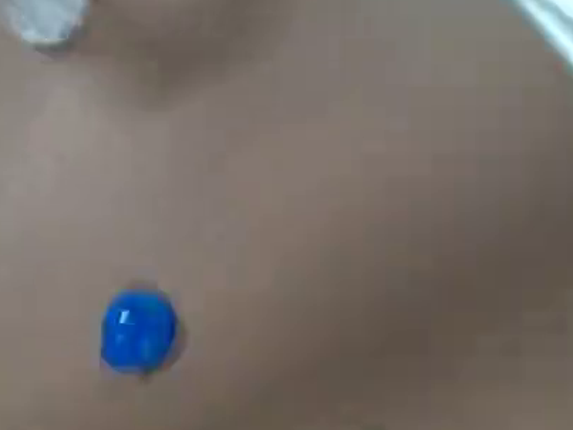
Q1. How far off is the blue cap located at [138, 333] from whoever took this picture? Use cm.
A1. About 42.4 cm

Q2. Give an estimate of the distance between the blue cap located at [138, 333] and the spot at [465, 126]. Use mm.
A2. About 318 mm

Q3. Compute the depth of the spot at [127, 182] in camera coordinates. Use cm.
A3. About 49.0 cm

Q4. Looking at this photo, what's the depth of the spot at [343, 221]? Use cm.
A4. About 46.8 cm

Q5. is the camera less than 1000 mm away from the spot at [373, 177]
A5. Yes

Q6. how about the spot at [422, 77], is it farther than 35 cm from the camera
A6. Yes

